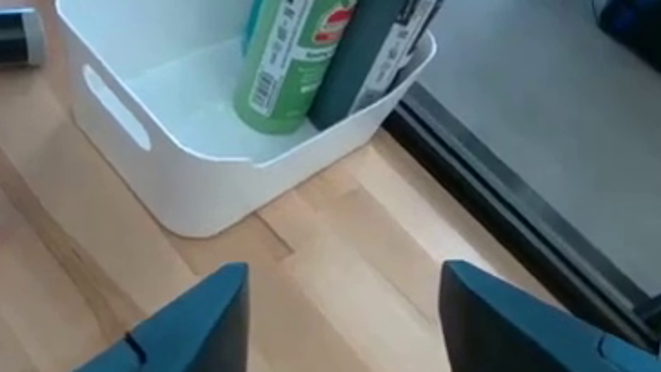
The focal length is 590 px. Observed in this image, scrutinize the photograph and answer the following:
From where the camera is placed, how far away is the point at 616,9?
2430 mm

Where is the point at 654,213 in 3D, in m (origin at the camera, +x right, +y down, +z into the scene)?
(1.004, 0.084, 1.876)

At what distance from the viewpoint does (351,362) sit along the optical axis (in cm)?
31.3

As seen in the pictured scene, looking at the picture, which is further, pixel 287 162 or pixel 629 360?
pixel 287 162

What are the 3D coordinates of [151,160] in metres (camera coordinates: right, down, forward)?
(-0.088, -0.013, 0.288)

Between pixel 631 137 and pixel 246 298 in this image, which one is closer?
pixel 246 298

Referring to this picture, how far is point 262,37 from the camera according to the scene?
34.0 cm

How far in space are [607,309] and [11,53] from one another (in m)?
0.40

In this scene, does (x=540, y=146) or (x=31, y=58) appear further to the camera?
(x=540, y=146)

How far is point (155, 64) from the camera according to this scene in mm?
385

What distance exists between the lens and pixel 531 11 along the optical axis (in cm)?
240.8

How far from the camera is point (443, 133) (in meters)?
0.42

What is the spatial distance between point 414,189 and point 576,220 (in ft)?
4.89

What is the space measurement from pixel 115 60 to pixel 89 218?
0.10 m

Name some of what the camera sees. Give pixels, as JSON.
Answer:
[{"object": "tray", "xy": [178, 142]}]

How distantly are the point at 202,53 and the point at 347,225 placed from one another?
15.9 cm

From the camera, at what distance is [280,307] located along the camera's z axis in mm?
319

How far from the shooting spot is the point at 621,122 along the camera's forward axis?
83.60 inches
